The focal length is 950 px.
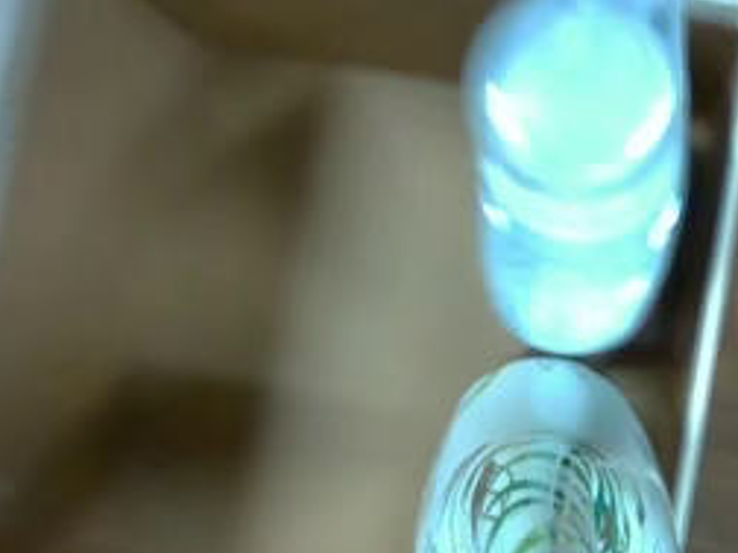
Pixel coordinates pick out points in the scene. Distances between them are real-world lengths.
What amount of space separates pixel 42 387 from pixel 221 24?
12.4cm

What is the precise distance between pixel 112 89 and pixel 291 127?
0.064 meters

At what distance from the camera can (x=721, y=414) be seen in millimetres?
295

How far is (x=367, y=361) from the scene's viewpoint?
0.326m

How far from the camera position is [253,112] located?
1.134ft

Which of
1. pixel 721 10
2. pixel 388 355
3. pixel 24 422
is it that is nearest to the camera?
pixel 721 10

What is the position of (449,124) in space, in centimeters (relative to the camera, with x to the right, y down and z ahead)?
(2.9, -5.2, 32.8)

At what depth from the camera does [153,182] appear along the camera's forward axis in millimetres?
334

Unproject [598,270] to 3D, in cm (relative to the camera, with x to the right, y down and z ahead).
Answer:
(5.0, -0.1, 20.2)

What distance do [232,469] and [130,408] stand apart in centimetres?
4.1

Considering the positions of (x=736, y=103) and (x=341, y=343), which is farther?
(x=341, y=343)

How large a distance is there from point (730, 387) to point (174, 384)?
188 mm

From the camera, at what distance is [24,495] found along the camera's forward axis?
29.5 centimetres

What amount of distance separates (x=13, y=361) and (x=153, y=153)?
0.282 ft

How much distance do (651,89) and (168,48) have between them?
0.676 feet

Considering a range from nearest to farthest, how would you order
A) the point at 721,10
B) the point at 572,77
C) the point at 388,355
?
the point at 572,77, the point at 721,10, the point at 388,355

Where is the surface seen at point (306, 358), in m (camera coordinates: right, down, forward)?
(-0.019, 0.028, 0.331)

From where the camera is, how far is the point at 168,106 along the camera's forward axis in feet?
1.092

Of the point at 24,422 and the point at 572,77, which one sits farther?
the point at 24,422

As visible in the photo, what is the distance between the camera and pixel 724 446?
0.964 feet

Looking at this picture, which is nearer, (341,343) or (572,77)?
(572,77)

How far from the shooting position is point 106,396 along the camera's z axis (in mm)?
332

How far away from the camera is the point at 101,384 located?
1.070 feet
